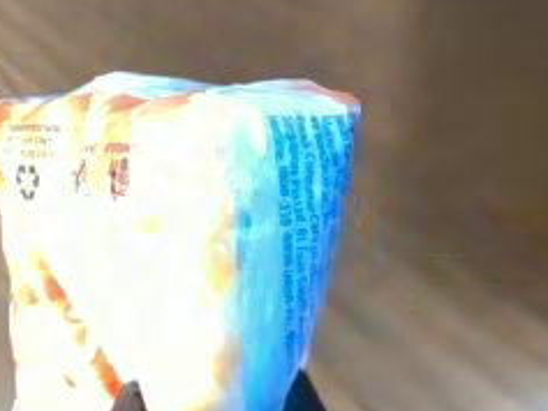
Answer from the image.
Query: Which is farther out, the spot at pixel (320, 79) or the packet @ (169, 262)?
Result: the spot at pixel (320, 79)
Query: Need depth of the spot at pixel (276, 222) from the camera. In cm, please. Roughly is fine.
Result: 8 cm
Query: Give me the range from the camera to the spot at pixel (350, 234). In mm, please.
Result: 170 mm
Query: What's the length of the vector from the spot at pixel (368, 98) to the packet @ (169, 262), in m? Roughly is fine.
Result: 0.10 m
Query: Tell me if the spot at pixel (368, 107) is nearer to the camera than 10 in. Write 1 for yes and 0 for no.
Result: 1
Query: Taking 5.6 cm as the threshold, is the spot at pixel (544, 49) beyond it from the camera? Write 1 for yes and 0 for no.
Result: 1
